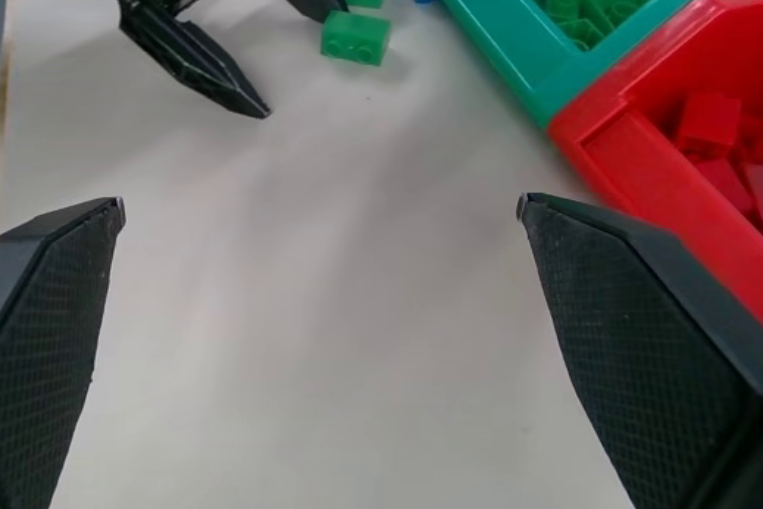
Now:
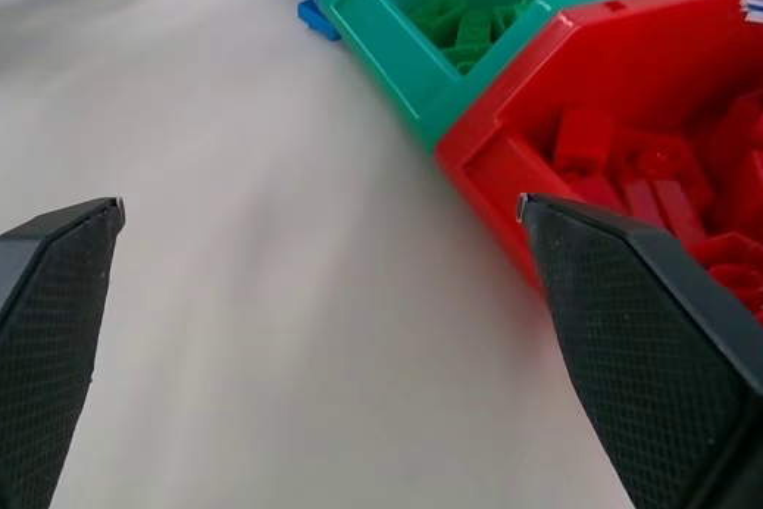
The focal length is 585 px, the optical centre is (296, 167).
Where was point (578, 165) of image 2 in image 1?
[698, 148]
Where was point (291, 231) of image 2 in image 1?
[397, 194]
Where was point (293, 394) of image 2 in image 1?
[409, 350]
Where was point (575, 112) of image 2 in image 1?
[700, 96]
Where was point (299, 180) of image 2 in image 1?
[401, 144]
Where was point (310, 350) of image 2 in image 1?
[423, 309]
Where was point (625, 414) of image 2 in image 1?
on the gripper
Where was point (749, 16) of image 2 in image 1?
out of view
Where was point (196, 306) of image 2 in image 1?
[308, 260]
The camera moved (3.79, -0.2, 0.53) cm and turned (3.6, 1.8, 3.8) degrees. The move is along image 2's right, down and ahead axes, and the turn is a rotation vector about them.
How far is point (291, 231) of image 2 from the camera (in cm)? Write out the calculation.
Same point in image 1: (397, 194)
Lens distortion: small
With the camera's turn undone = (397, 194) rotated by (-3.6, -1.8, -3.8) degrees = (381, 225)
Shift in x = 381 - 291 = 90 px
Pixels from centre = 381 - 296 = 85 px
Depth = (focal length × move right - pixels from centre × move ahead) / shift = (585 × 3.79 - 85 × 0.53) / 90 = (2217.15 - 45.05) / 90 = 2172.1 / 90 = 24.1 cm
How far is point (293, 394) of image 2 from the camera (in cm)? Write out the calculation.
Same point in image 1: (409, 350)
Lens distortion: small
With the camera's turn undone = (409, 350) rotated by (-3.6, -1.8, -3.8) degrees = (406, 382)
Shift in x = 406 - 293 = 113 px
Pixels from centre = 406 - 296 = 110 px
Depth = (focal length × move right - pixels from centre × move ahead) / shift = (585 × 3.79 - 110 × 0.53) / 113 = (2217.15 - 58.3) / 113 = 2158.85 / 113 = 19.1 cm
